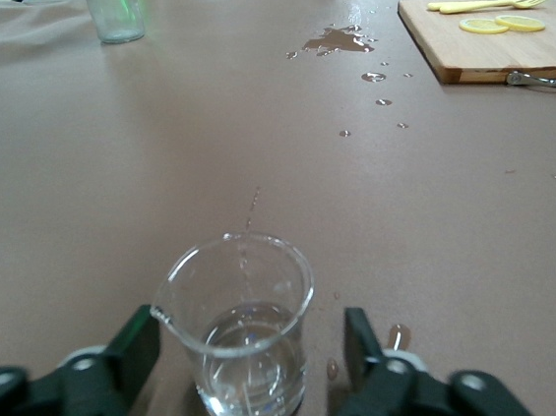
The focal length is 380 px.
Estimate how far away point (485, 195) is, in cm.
24.2
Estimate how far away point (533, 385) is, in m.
0.147
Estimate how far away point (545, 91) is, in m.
0.360
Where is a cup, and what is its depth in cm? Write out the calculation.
Position in the image: (234, 297)
Edge pixels: (163, 324), (302, 324)
Size in the image = 302 − 163 = 139 px
True size ≈ 5.9 cm
Distance = focal length × true size ÷ size in the image = 380 × 5.9 ÷ 139 = 16.1 cm
